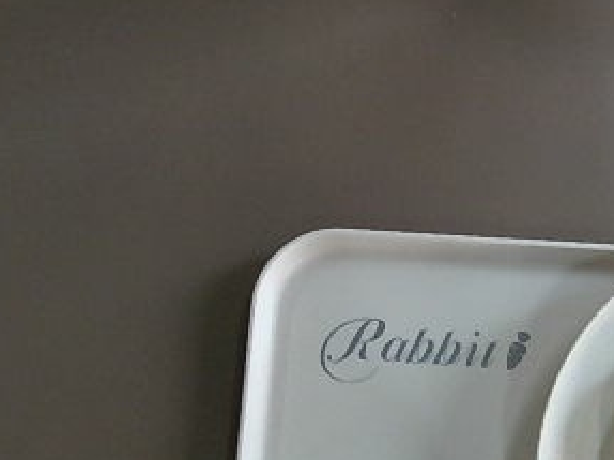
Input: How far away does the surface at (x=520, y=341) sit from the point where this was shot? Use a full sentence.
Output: The surface at (x=520, y=341) is at a depth of 40.6 cm.
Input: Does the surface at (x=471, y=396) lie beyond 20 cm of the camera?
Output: Yes
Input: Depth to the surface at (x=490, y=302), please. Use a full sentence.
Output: Measured from the camera, the surface at (x=490, y=302) is 41.1 cm away.
